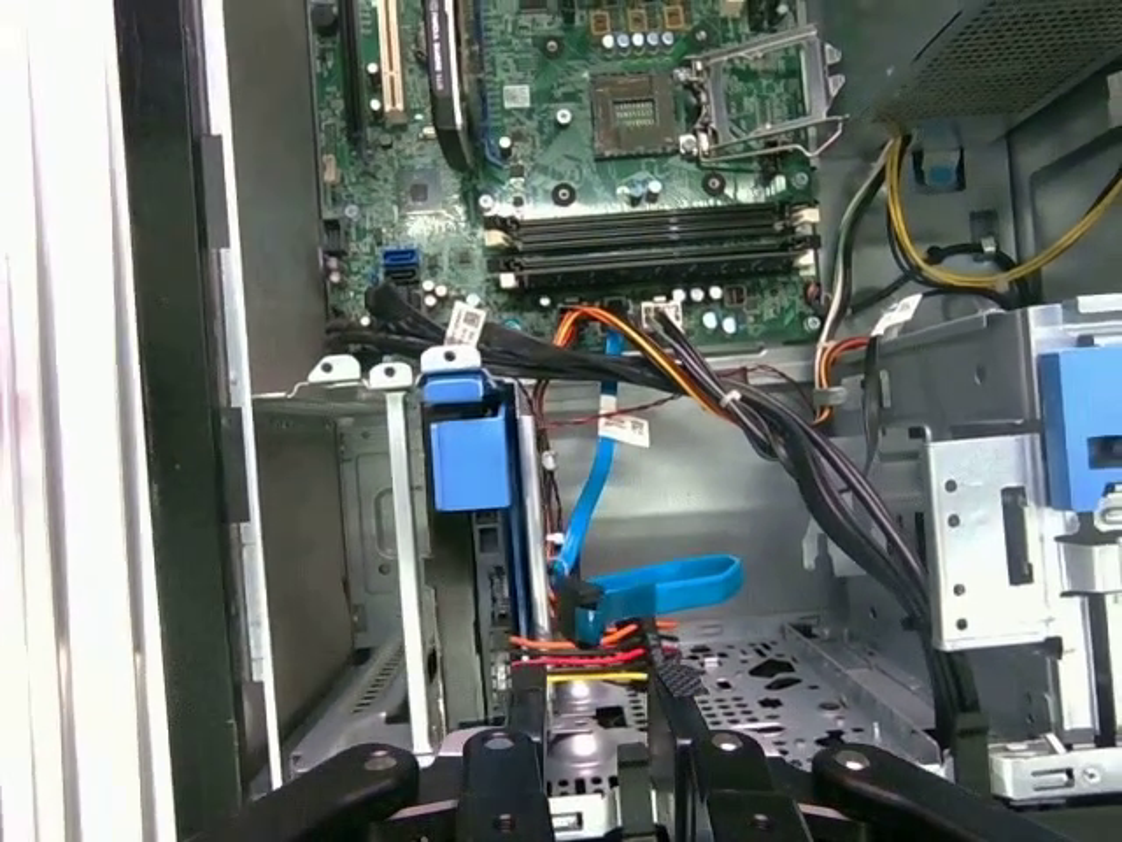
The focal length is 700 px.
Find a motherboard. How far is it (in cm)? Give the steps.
Location: (532, 156)
Edge pixels: (321, 173), (814, 173)
Span in pixels = 814 - 321 = 493 px
Actual span ≈ 24.6 cm
Distance from the camera = focal length * actual span / span in pixels = 700 * 24.6 / 493 = 34.9 cm
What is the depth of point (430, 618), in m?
0.210
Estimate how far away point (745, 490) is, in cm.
36.5
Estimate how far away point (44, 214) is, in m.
0.367
